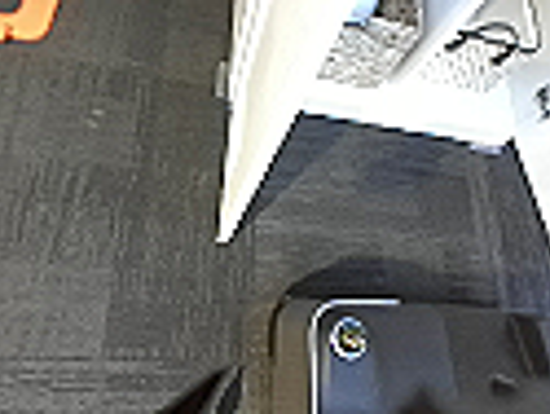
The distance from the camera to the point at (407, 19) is 0.843 meters.
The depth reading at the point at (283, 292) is 0.836 meters.
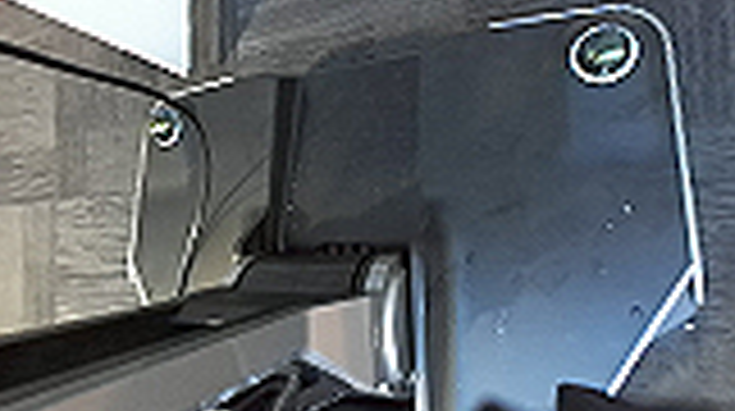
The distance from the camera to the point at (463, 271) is 0.391 meters.
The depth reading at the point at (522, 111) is 0.397 meters.
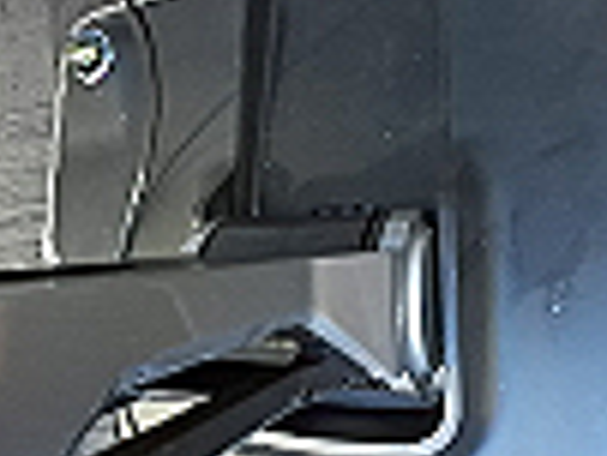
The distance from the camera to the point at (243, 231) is 0.378 meters.
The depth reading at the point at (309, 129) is 0.486 meters.
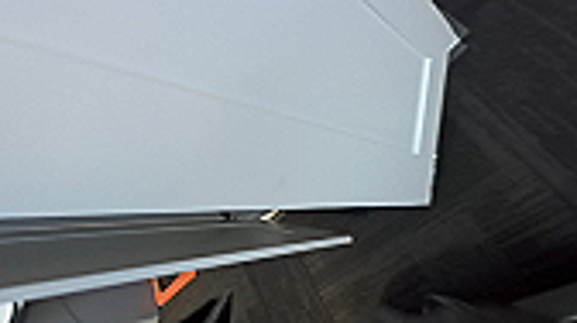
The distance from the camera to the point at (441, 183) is 0.723 meters.
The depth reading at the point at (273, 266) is 1.065 meters.
